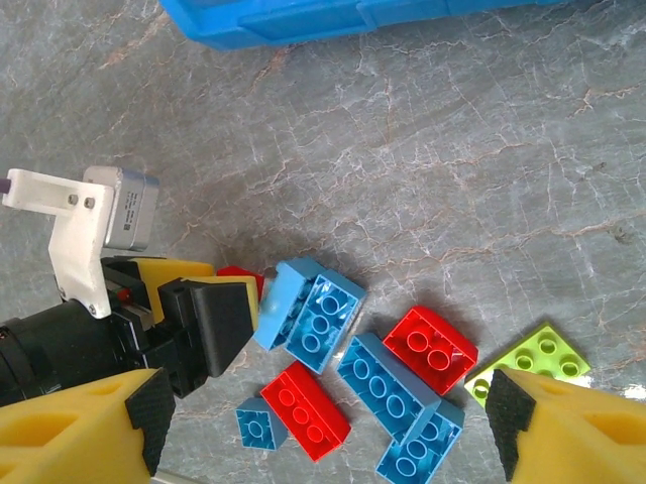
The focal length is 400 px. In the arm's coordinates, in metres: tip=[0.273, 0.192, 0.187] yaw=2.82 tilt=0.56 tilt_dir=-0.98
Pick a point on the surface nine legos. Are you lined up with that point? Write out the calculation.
Surface nine legos: pixel (389, 381)
Going straight down, the gripper lands at: (450, 263)
Gap right in the picture ≈ -0.029 m
Gap up in the picture ≈ -0.071 m
Picture right, in the arm's axes = (cos(yaw), sin(yaw)) = (cos(2.82), sin(2.82)) = (-0.949, 0.316)
Picture up, in the arm's axes = (-sin(yaw), cos(yaw)) = (-0.316, -0.949)
Move = gap right × picture right + gap up × picture up = -0.029 × (-0.949, 0.316) + (-0.071) × (-0.316, -0.949) = (0.050, 0.058) m
Goal = tip + move = (0.273, 0.192) + (0.050, 0.058) = (0.323, 0.250) m
Distance to move = √(0.050² + 0.058²) = 0.077 m
Lined up (within 0.02 m)? 0.077 ≥ 0.02, so no
